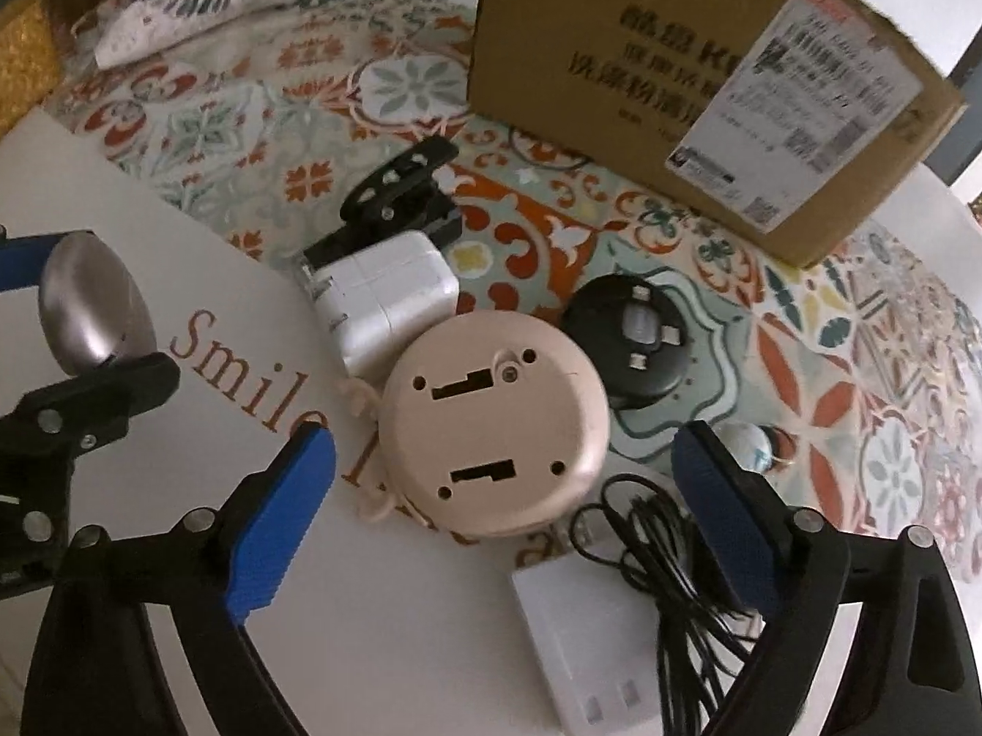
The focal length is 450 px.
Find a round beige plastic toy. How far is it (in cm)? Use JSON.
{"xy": [494, 413], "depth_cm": 12.6}
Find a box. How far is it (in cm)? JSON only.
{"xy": [649, 33], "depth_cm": 16.4}
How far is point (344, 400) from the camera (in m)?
0.157
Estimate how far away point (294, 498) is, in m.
0.086
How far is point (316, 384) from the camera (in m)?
0.158
